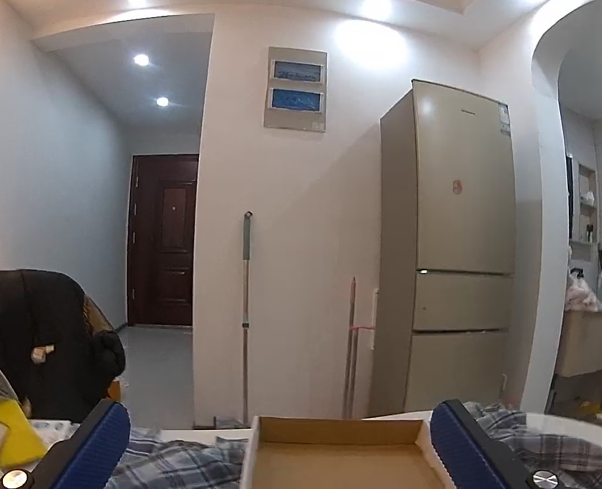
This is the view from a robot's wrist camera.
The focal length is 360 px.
the spot at pixel [164, 453] camera depth - 0.35 metres
the spot at pixel [126, 164] z-depth - 4.00 metres
the spot at pixel [192, 391] camera depth - 2.28 metres
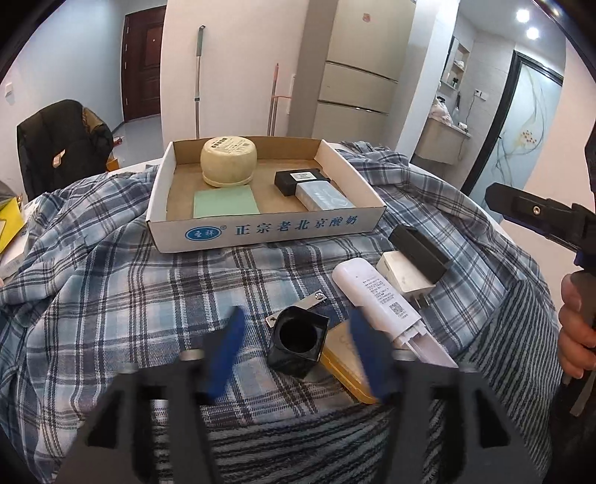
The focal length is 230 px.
the cardboard box located at [268, 229] camera depth - 0.20 metres
the small black square cup located at [298, 343] z-depth - 0.13 metres
the orange case located at [346, 357] camera depth - 0.13 metres
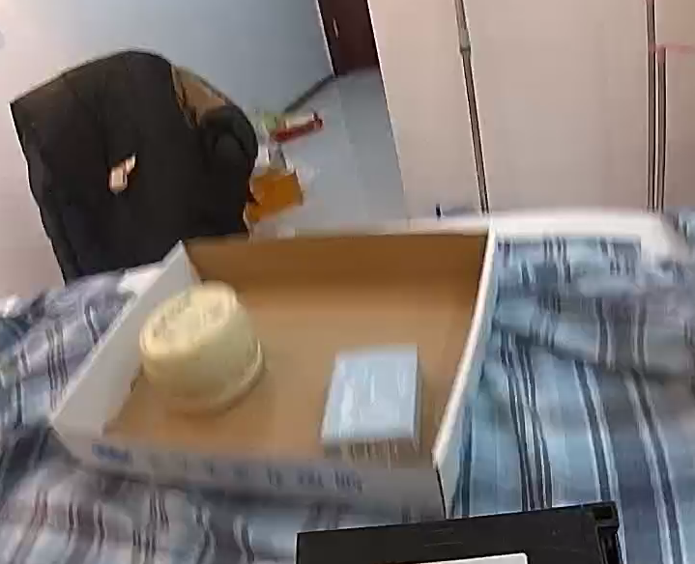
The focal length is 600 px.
the spot at pixel [481, 361] camera depth - 0.31 metres
the spot at pixel [44, 449] z-depth - 0.37 metres
the spot at pixel [58, 76] camera depth - 1.43 metres
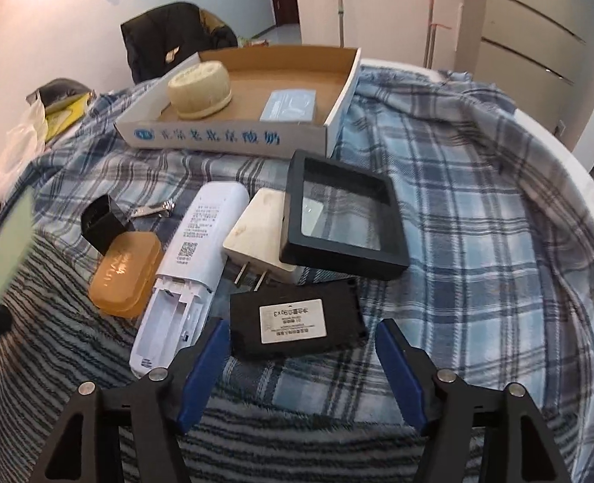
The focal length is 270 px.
the spot at pixel [180, 199] camera depth - 0.20 metres
the black frame box located at [344, 224] z-depth - 0.17 metres
the small grey-blue box located at [288, 107] camera depth - 0.22 metres
